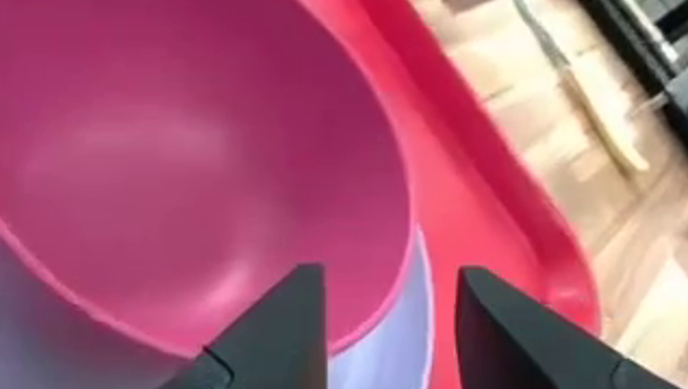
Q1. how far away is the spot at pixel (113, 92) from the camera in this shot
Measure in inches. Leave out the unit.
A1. 9.5

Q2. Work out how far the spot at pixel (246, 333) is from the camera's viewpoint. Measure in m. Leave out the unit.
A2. 0.081

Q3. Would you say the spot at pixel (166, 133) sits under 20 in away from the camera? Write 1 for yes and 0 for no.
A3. 1

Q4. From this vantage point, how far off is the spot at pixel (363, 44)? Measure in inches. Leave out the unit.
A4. 17.0

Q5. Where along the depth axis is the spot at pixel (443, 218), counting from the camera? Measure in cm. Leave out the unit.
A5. 39.4

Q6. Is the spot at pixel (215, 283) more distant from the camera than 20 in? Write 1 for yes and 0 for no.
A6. 0

